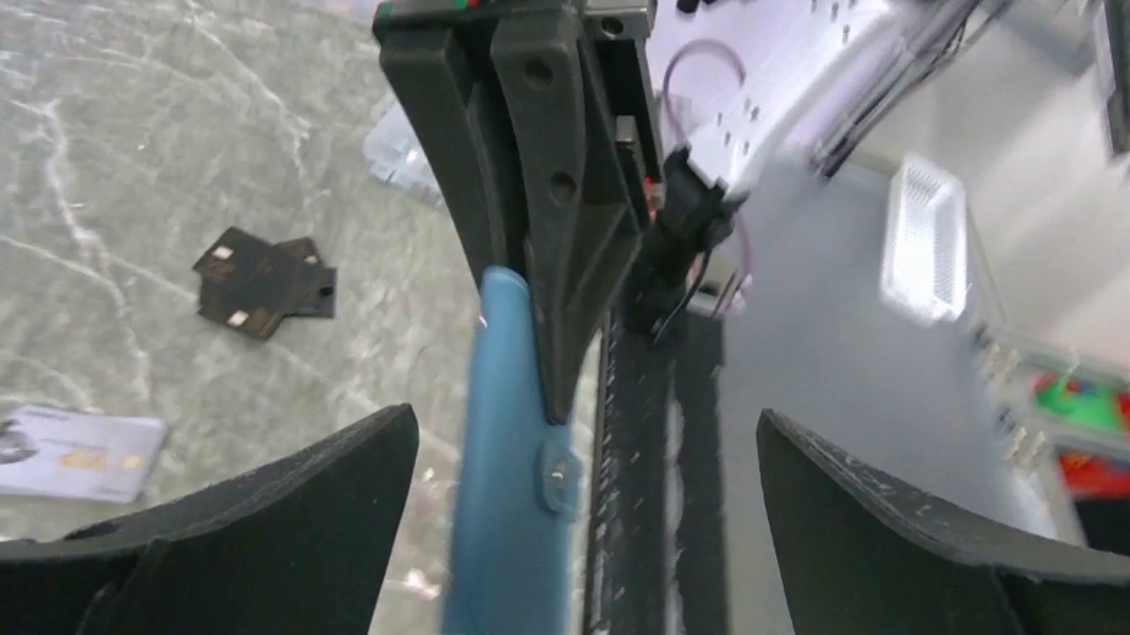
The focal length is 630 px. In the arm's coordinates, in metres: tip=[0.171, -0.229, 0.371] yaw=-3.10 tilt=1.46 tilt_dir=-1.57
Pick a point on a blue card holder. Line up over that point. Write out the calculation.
Blue card holder: at (520, 475)
Spot straight below the gripper: (536, 491)
Offset right in the image ~ -0.007 m
Offset up in the image ~ 0.002 m
Image right, in the arm's axes = (cos(yaw), sin(yaw)) = (cos(-3.10), sin(-3.10)) = (-0.999, -0.042)
Image up, in the arm's axes = (-sin(yaw), cos(yaw)) = (0.042, -0.999)
Move = offset right * image right + offset up * image up = -0.007 * (-0.999, -0.042) + 0.002 * (0.042, -0.999) = (0.007, -0.002) m
Target = tip + move = (0.171, -0.229) + (0.007, -0.002) = (0.178, -0.231) m
Distance to move = sqrt(0.007**2 + (-0.002)**2) = 0.007 m
Lined up before the move (within 0.02 m)? 0.007 < 0.02, so yes
